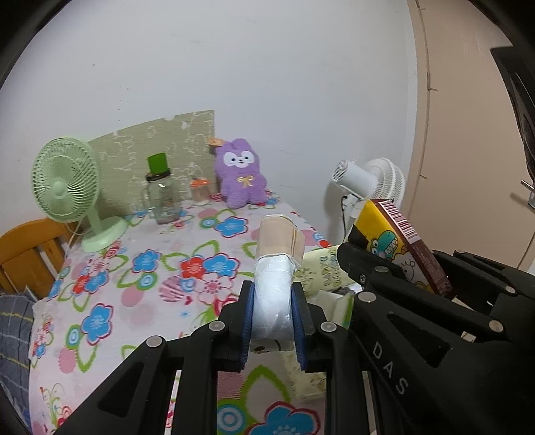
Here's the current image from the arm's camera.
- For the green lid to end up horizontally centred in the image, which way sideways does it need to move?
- right
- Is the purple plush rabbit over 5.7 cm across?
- yes
